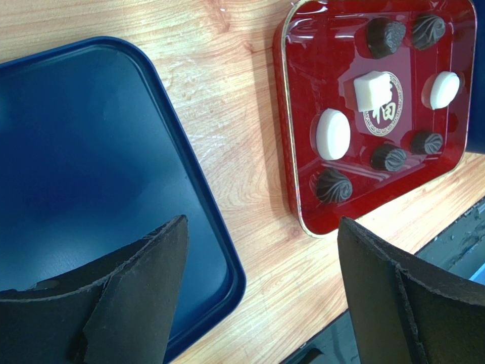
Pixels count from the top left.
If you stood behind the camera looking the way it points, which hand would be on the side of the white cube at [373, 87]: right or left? right
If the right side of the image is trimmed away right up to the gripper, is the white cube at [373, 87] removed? yes
